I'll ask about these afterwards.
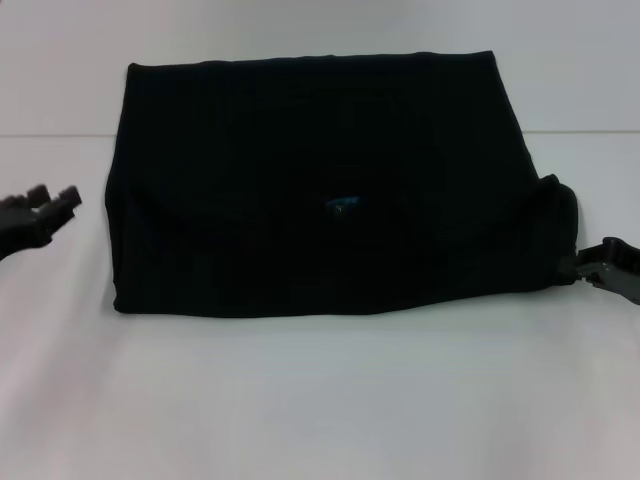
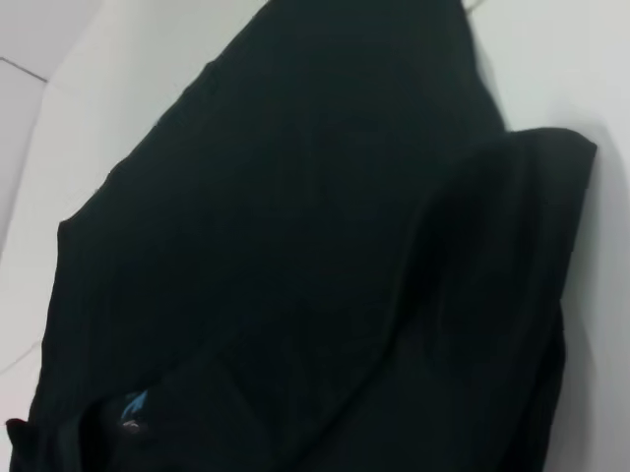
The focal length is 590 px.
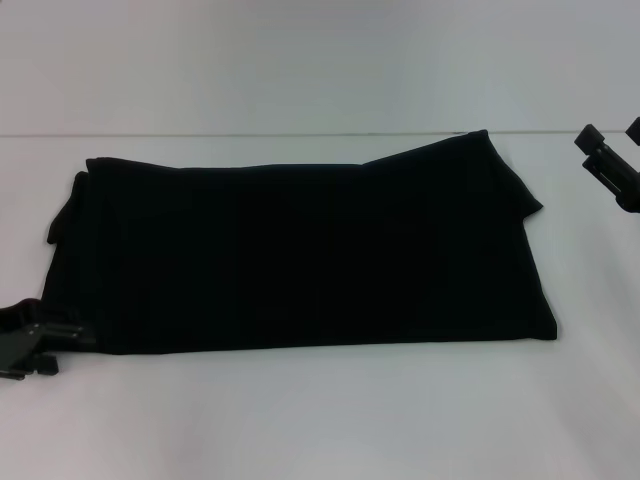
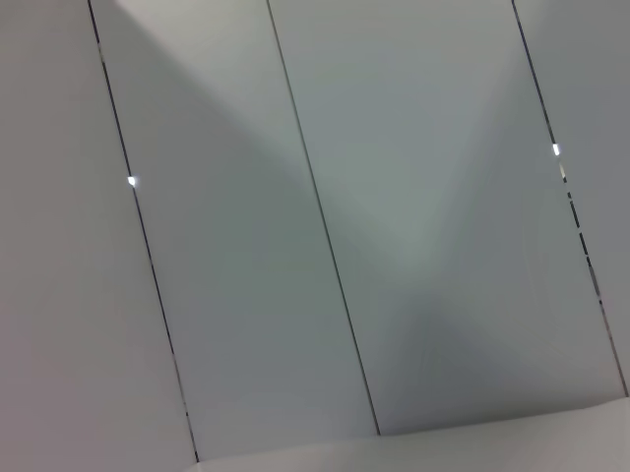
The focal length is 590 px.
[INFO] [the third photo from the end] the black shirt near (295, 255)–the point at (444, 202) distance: 11.3 centimeters.
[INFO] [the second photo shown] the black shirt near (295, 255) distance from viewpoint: 34.6 centimeters.
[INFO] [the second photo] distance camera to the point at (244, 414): 32.7 centimeters.
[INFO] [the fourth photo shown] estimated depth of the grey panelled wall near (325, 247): 104.6 centimeters.
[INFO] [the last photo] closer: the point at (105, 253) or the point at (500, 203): The point at (500, 203).
